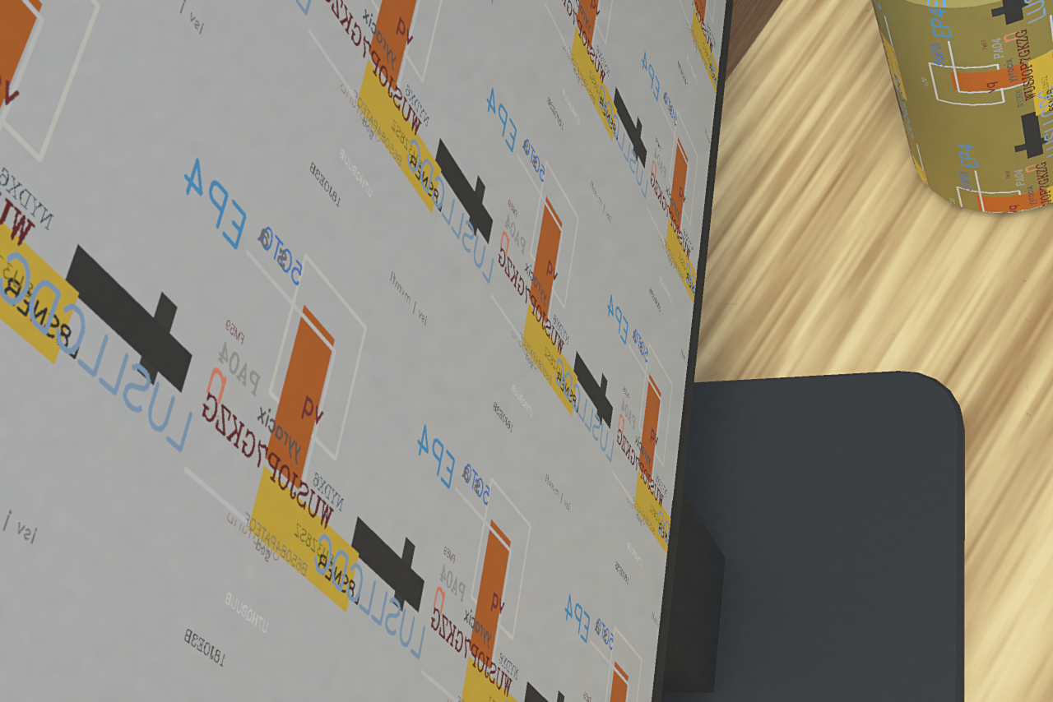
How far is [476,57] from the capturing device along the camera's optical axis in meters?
0.382

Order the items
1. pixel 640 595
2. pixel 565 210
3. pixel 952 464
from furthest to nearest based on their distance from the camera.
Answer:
1. pixel 952 464
2. pixel 640 595
3. pixel 565 210

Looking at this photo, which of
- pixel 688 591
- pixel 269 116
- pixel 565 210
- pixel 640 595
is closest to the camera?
pixel 269 116

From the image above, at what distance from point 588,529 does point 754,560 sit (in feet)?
0.601

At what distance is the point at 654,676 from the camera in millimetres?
483

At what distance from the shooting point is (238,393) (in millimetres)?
273

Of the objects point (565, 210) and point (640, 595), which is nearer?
point (565, 210)

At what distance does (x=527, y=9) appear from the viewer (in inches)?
16.39

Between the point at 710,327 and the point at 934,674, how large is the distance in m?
0.190

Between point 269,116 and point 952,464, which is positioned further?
point 952,464

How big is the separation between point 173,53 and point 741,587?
39.2 centimetres

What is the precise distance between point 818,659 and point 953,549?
0.065 meters

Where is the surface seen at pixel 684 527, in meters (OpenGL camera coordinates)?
(0.057, -0.064, -0.557)

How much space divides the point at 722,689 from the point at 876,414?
0.416ft

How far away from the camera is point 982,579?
57.4 cm

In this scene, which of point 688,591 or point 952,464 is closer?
point 688,591

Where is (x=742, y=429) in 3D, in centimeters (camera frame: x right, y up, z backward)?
(8.9, -3.2, -63.3)

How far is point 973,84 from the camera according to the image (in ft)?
1.910

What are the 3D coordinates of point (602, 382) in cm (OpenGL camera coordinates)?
(2.2, -0.9, -45.4)

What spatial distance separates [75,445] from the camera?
231 millimetres

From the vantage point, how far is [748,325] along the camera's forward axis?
67.1cm

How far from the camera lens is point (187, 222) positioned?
26.2cm

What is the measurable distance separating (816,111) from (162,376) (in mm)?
520
